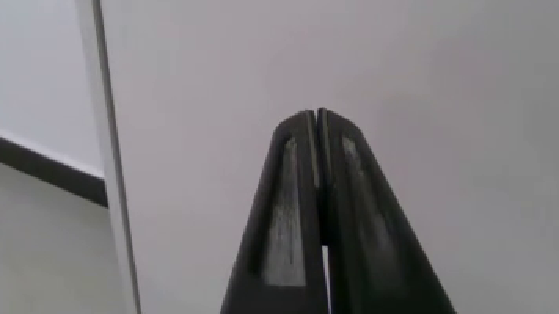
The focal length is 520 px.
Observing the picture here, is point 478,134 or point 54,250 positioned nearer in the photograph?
point 478,134

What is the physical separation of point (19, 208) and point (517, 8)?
0.97 metres

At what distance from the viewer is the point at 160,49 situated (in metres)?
0.26

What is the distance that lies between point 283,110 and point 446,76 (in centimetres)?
8.1

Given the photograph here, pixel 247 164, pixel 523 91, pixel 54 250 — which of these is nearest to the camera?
pixel 523 91

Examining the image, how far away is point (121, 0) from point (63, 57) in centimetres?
58.4

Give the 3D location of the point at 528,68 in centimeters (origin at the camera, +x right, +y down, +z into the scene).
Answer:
(9.8, -3.5, 20.3)

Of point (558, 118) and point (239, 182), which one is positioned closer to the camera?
point (558, 118)

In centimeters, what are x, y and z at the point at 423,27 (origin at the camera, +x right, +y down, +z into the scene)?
(5.7, -5.2, 20.6)

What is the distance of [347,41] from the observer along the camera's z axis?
222 millimetres

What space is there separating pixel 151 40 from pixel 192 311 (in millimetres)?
280

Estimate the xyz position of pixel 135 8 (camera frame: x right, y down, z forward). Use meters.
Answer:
(-0.069, -0.071, 0.247)

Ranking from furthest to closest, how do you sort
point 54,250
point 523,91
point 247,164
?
point 54,250 > point 247,164 > point 523,91

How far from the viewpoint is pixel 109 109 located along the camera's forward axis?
302mm

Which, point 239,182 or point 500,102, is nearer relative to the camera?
point 500,102

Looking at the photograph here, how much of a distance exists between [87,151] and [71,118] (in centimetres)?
7.1

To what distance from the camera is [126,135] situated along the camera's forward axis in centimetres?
31.6

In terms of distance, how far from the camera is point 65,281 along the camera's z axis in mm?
887

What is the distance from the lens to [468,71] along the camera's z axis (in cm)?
21.2

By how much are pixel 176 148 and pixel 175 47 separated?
0.07 m

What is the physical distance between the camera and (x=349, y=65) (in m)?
0.23

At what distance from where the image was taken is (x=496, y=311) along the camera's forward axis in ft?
1.03

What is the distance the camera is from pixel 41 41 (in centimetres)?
76.4
